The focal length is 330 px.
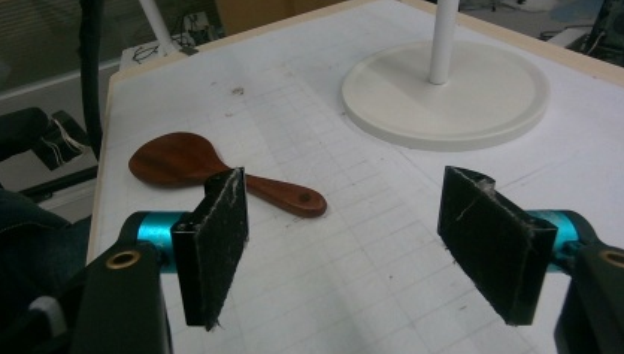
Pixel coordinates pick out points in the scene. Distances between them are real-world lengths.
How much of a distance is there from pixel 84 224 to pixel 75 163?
1463mm

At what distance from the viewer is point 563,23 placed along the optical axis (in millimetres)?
1843

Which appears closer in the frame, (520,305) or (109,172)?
(520,305)

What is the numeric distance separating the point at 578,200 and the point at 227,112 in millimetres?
348

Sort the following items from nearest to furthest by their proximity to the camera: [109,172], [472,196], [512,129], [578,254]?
[578,254] → [472,196] → [512,129] → [109,172]

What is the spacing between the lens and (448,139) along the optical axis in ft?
0.928

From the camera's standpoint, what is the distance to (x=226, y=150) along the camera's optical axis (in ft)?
1.108

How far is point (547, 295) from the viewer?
0.189 meters

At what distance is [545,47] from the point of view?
0.399 metres

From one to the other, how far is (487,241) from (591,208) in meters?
0.212

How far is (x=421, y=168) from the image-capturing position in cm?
27.7

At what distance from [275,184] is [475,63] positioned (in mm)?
271

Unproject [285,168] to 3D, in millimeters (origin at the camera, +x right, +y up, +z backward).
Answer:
(-24, 8, -303)

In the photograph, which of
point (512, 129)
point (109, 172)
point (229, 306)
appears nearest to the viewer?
point (229, 306)

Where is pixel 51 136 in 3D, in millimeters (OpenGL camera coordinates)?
(-1258, 195, -1547)

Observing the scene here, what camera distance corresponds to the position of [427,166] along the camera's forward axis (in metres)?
0.278

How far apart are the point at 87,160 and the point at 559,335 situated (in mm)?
1903

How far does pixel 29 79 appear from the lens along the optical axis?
2.455 metres

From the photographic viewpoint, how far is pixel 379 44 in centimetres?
46.8

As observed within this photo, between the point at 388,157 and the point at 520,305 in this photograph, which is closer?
the point at 520,305

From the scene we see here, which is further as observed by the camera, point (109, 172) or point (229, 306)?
point (109, 172)

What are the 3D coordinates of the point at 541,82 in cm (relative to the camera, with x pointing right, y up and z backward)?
(22.9, 9.4, -32.2)

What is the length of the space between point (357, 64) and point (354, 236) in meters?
0.249
